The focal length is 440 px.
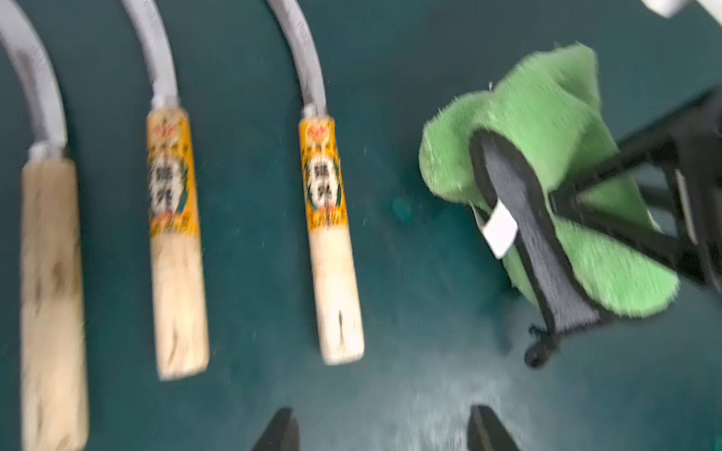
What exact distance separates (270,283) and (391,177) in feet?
0.311

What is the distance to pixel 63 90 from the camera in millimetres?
239

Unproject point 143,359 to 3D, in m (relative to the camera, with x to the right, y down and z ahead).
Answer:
(-0.108, 0.062, 0.230)

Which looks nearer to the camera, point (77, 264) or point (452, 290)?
point (77, 264)

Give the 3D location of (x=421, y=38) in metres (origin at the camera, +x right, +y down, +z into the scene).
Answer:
(0.043, -0.123, 0.296)

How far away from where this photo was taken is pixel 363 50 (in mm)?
285

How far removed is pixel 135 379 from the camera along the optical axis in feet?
0.748

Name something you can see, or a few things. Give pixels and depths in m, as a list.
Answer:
- plain wooden handle (49, 287): 0.208 m
- green rag (542, 97): 0.196 m

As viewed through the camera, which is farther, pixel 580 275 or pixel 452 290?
pixel 452 290

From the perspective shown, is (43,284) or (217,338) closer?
(43,284)

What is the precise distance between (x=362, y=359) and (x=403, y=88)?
16.3cm

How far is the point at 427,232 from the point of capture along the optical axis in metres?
0.276

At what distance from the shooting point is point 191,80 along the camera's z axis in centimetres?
25.6

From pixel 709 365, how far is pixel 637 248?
196mm

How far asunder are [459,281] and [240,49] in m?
0.191

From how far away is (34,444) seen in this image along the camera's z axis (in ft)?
0.648

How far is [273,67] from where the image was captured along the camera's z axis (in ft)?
0.883

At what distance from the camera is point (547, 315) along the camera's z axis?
0.218 m
